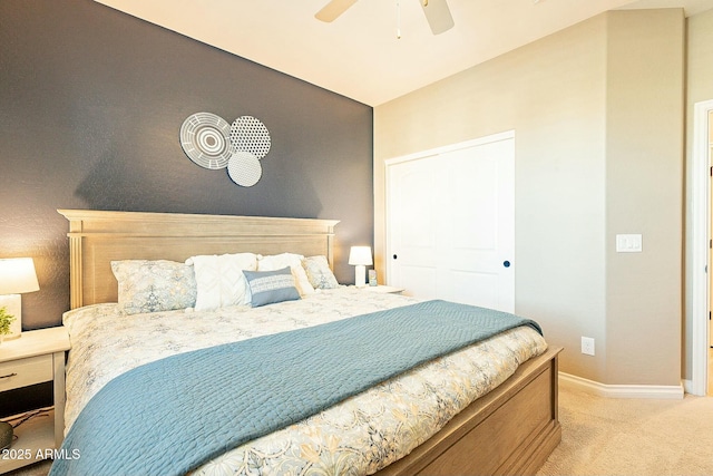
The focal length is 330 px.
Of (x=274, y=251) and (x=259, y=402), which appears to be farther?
(x=274, y=251)

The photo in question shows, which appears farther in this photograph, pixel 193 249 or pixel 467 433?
pixel 193 249

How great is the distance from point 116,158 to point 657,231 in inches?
155

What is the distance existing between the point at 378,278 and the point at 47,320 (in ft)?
9.97

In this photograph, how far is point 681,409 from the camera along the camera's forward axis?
2.22 m

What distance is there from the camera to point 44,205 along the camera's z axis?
84.9 inches

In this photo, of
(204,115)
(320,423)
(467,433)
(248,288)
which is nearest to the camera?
(320,423)

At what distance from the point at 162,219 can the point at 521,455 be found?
2.72 m

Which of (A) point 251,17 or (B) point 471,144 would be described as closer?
(A) point 251,17

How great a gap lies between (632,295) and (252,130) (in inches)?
132

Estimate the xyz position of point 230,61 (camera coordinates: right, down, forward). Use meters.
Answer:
(-1.13, -1.57, 2.97)

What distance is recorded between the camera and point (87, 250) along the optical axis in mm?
2246

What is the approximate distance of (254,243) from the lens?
301 cm

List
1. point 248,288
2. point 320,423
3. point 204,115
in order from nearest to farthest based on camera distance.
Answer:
point 320,423 < point 248,288 < point 204,115

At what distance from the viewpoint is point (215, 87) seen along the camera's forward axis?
2889 mm

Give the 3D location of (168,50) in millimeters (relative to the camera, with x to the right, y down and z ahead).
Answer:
(-1487, -1483, 2646)

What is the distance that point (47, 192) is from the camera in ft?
7.12

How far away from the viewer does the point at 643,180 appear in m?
2.41

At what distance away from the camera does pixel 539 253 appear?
9.13 ft

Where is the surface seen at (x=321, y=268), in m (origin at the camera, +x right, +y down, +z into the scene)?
(-0.33, 0.28, 3.13)

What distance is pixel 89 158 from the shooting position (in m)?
2.32

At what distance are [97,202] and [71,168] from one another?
256 millimetres

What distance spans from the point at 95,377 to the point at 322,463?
37.2 inches
